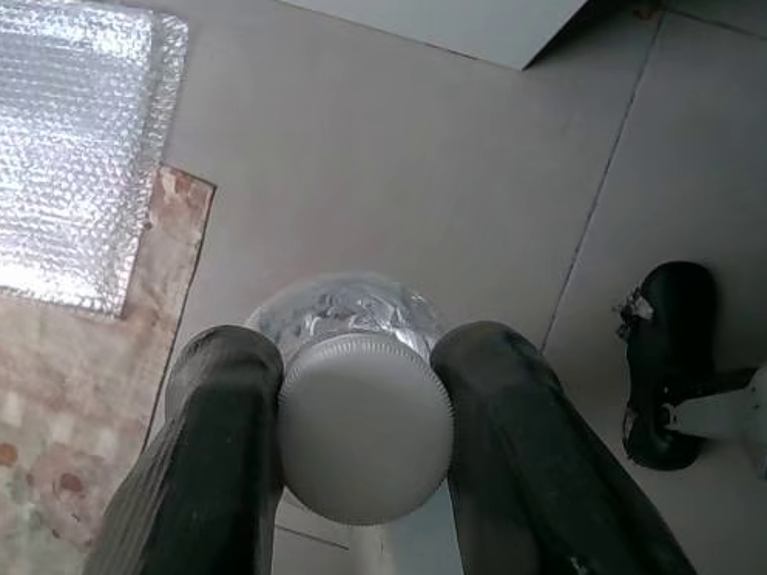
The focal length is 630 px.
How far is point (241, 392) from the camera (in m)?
0.08
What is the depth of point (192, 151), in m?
0.60
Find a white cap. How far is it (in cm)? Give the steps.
Location: (364, 423)
Edge pixels: (365, 333), (365, 524)
Span in pixels = 524 − 333 = 191 px
Physical span ≈ 2.8 cm
Distance from the camera = focal length × physical span ÷ span in pixels = 630 × 2.8 ÷ 191 = 9.2 cm
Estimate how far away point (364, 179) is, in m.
0.60
